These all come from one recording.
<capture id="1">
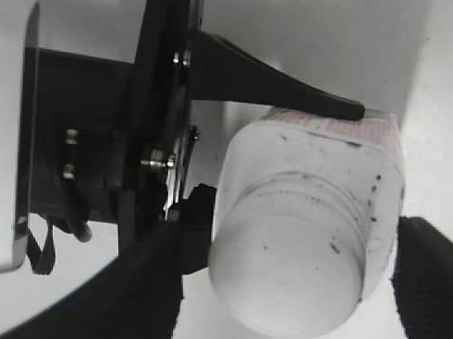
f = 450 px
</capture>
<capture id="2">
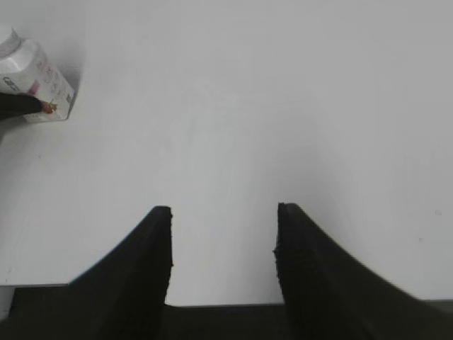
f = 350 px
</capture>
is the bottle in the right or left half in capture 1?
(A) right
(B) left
A
